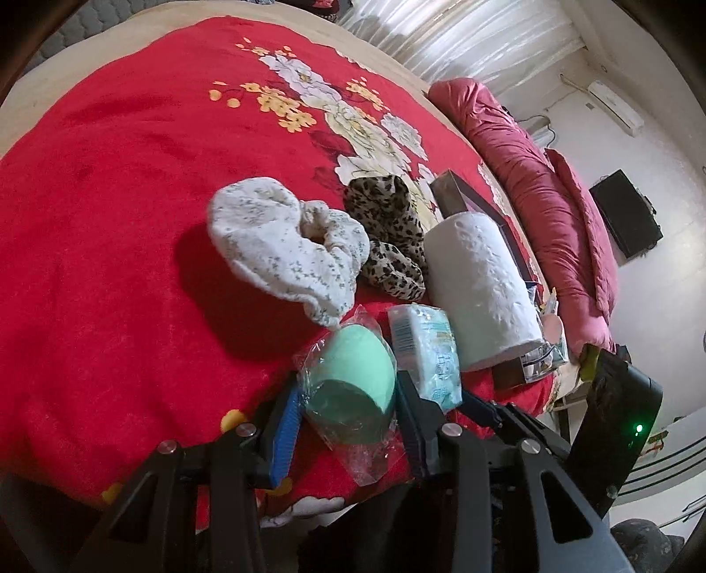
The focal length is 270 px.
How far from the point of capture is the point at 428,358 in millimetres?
165

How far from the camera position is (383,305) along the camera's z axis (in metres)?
0.190

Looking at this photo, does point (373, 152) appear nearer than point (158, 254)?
No

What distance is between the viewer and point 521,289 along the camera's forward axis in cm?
18.8

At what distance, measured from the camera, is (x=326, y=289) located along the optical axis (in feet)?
0.382

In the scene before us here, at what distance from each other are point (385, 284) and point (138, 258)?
14.8 centimetres

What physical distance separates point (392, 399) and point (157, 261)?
0.417 feet

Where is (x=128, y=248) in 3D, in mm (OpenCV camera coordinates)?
(-108, -29, 96)

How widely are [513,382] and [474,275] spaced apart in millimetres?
134

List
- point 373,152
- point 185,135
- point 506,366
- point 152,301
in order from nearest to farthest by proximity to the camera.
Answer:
point 152,301, point 185,135, point 506,366, point 373,152

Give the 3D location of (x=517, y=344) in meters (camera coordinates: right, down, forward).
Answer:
(0.118, 0.026, 0.164)

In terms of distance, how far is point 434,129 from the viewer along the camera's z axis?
0.542m

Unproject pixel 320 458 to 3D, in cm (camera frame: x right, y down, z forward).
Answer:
(-1.6, 8.0, 12.8)

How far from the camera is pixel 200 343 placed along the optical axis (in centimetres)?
11.0

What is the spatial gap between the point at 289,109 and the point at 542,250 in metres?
0.882

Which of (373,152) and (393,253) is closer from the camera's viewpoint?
(393,253)

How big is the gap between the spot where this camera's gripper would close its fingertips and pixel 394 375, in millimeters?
25

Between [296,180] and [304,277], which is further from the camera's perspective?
[296,180]

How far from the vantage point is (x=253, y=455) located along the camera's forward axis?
0.070m

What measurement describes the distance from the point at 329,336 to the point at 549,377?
47.3cm

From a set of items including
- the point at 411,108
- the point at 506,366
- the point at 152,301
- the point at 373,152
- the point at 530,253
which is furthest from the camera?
the point at 530,253

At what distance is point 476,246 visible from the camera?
0.198m

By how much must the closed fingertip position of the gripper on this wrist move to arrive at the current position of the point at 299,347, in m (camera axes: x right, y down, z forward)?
(-0.027, -0.014, 0.012)

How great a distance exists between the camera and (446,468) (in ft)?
0.215

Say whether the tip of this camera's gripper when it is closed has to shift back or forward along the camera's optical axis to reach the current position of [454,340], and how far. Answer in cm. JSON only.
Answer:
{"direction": "forward", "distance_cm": 6.1}

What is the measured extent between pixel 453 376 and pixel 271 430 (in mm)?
137

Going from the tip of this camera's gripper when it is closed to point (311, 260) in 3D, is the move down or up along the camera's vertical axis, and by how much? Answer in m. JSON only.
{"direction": "up", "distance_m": 0.056}
